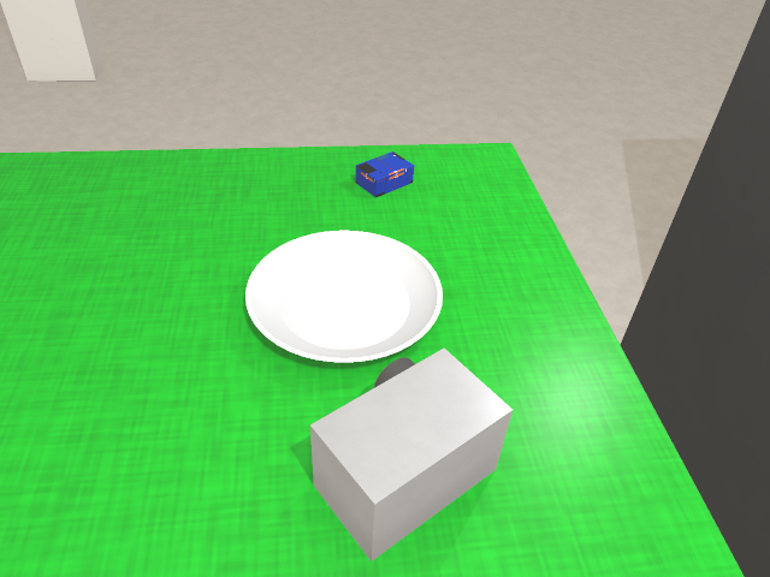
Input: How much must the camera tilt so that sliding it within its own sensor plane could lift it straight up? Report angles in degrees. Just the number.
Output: 42
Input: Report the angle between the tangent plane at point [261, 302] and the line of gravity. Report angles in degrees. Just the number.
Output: 56
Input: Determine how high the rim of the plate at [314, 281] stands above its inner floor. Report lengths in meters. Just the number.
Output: 0.016
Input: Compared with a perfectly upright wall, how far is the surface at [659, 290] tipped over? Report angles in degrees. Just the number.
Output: 0
